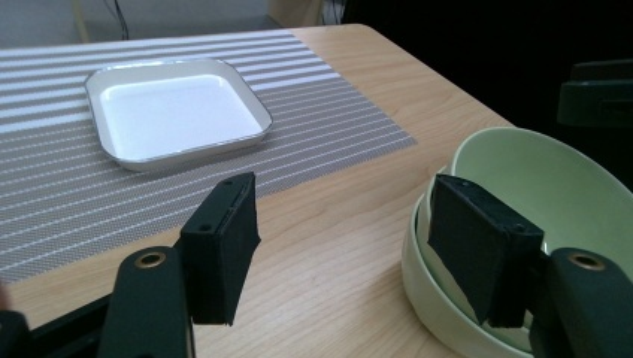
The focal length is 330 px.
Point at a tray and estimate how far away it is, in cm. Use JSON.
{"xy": [178, 111], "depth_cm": 33.1}
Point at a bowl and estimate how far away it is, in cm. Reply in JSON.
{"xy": [554, 185], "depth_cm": 21.0}
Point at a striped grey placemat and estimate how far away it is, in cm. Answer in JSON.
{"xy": [79, 205], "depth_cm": 23.9}
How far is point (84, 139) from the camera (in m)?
0.28
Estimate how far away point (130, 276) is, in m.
0.07
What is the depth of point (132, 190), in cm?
25.6
